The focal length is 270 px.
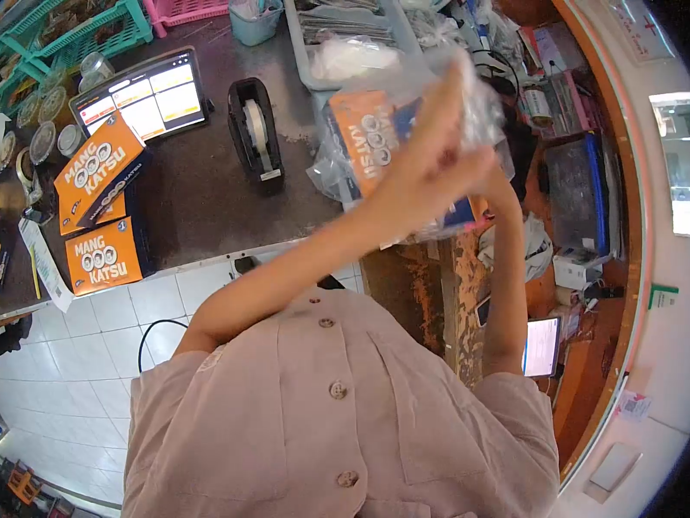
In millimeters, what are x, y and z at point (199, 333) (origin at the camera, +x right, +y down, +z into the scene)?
(-149, 78, 237)

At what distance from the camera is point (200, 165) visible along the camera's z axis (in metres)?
0.41

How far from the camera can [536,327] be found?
69.9 cm

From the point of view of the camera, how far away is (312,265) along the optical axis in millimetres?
213

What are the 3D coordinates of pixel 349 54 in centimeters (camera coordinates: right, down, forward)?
(1.9, -39.5, 40.4)

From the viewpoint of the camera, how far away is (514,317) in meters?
0.30

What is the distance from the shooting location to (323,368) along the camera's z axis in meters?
0.19

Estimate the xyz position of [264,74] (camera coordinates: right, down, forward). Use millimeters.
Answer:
(-159, -389, 442)

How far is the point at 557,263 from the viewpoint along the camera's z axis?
784 mm

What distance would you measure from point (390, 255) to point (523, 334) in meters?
1.01

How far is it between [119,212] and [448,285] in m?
0.75

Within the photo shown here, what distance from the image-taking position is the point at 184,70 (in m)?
0.29

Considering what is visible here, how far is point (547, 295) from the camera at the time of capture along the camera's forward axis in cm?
81.4

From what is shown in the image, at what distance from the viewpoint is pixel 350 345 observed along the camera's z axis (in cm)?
22.1
